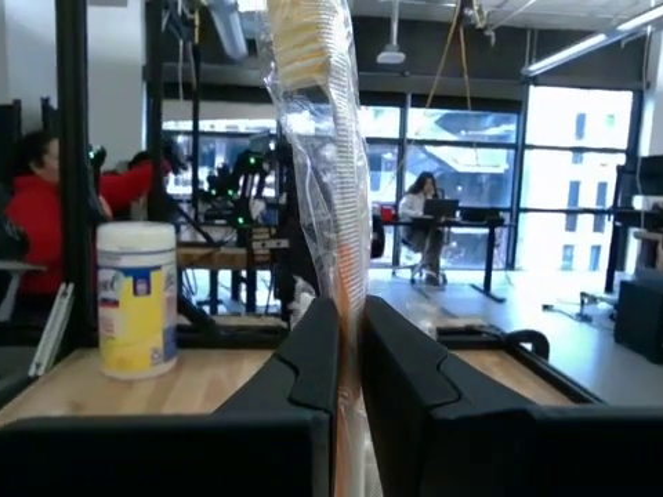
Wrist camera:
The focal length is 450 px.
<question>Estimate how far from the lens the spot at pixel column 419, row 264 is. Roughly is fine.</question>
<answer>Around 15 feet.</answer>
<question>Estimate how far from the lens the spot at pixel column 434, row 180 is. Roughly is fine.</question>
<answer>Around 15 feet.</answer>
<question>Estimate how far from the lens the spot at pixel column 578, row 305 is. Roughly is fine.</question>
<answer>Around 13 feet.</answer>
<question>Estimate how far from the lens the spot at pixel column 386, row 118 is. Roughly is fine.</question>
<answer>Around 16 feet.</answer>
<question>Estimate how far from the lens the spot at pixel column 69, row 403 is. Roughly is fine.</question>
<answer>Around 2 feet.</answer>
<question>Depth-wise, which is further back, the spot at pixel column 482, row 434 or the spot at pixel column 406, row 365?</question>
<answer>The spot at pixel column 406, row 365 is further.</answer>
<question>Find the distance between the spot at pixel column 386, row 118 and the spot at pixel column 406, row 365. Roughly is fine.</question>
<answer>About 16 feet apart.</answer>
